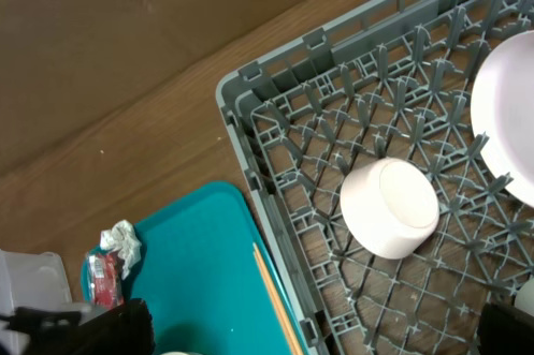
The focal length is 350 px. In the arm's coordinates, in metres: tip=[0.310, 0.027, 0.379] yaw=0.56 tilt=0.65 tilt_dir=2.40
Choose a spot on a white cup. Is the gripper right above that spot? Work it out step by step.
White cup: at (389, 203)
Where the gripper would land: (375, 271)
Gap right in the image ≈ 0.022 m
Gap up in the image ≈ 0.074 m
Image right, in the arm's axes = (cos(yaw), sin(yaw)) = (cos(0.56), sin(0.56)) = (0.847, 0.531)
Image up, in the arm's axes = (-sin(yaw), cos(yaw)) = (-0.531, 0.847)
Move = gap right * image right + gap up * image up = 0.022 * (0.847, 0.531) + 0.074 * (-0.531, 0.847) = (-0.021, 0.074) m
Target = tip + move = (0.310, 0.027) + (-0.021, 0.074) = (0.289, 0.101) m
Distance to move = sqrt((-0.021)^2 + 0.074^2) = 0.077 m
Lined up (within 0.02 m)? 0.077 >= 0.02, so no
